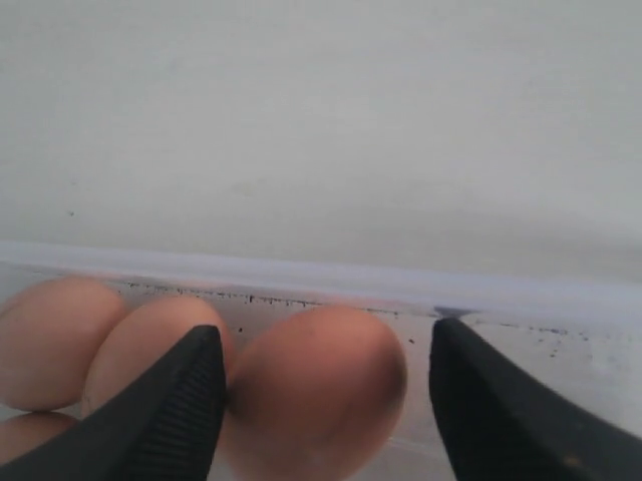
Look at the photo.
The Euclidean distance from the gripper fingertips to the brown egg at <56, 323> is 90 mm.
